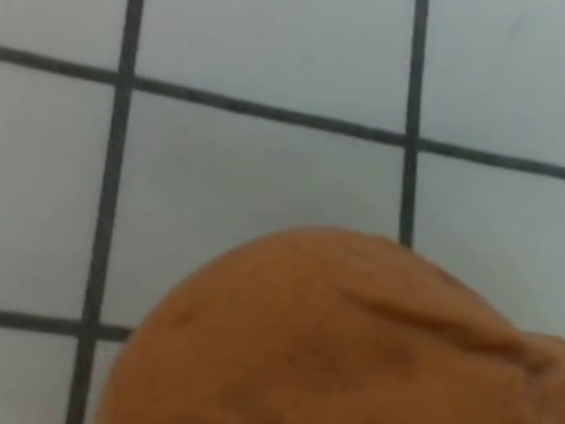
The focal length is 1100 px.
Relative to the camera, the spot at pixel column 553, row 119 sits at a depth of 0.198 meters.
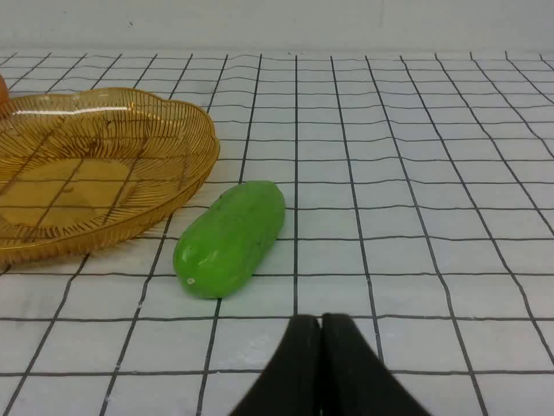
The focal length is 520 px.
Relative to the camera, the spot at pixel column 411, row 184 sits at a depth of 0.442 meters.
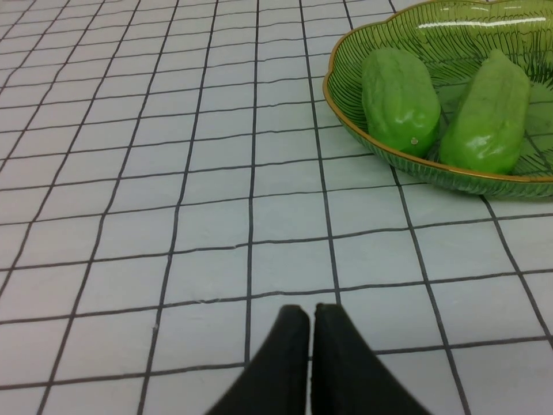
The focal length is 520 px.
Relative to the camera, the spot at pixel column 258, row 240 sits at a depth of 0.317 meters.
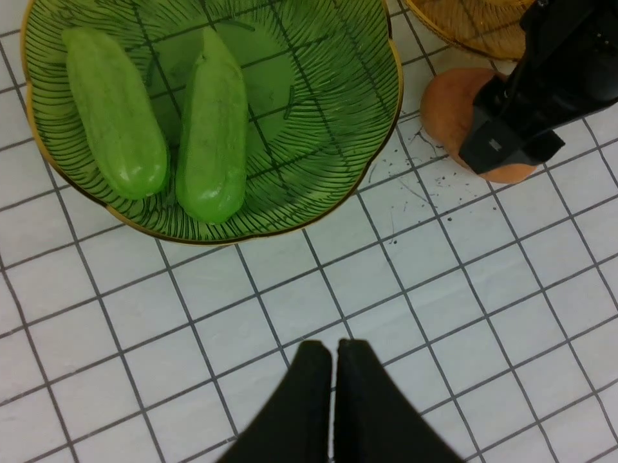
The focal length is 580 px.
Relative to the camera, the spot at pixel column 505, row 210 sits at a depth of 0.437 meters.
